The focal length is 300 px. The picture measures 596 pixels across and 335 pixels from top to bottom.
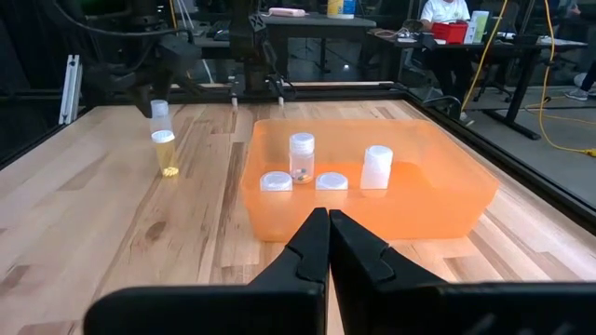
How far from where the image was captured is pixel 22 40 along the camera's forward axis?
2.140 ft

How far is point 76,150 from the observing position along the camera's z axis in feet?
1.603

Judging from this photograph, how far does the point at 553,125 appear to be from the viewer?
301.9 centimetres

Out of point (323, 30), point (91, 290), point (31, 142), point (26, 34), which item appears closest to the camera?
point (91, 290)

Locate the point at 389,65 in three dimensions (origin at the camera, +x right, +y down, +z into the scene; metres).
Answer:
(0.794, -0.936, 2.728)

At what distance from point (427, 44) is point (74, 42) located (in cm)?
242.1

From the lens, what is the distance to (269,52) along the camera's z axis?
0.688 meters

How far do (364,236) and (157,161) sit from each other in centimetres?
44.9

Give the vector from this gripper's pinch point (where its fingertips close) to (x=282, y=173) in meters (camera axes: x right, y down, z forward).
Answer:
(-0.031, -0.014, 0.205)

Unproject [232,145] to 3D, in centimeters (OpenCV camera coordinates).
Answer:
(-11.8, -3.9, 51.2)

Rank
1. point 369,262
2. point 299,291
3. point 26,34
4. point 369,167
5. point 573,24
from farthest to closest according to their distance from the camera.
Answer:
point 573,24
point 26,34
point 369,167
point 369,262
point 299,291

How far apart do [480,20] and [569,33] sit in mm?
1831

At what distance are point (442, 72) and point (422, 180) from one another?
286.1cm

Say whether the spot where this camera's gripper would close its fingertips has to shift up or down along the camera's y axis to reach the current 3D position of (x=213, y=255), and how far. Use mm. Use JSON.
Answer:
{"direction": "down", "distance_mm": 67}

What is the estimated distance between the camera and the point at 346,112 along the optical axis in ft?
2.218

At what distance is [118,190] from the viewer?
39.0 centimetres

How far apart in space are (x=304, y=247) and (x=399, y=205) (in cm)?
23.8

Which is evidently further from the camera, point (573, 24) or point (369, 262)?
point (573, 24)

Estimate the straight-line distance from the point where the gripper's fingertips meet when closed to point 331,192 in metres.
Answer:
0.173

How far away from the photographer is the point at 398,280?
58 millimetres

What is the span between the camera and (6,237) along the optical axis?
0.313m

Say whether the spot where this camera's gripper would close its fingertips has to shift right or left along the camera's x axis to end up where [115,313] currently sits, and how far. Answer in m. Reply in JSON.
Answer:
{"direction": "left", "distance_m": 0.032}

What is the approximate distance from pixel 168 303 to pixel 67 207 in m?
0.420

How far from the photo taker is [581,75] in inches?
138.12

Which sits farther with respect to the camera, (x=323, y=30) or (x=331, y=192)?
(x=323, y=30)

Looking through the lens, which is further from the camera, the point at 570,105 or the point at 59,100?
the point at 570,105

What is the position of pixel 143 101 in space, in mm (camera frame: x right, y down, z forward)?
(-243, -103, 461)
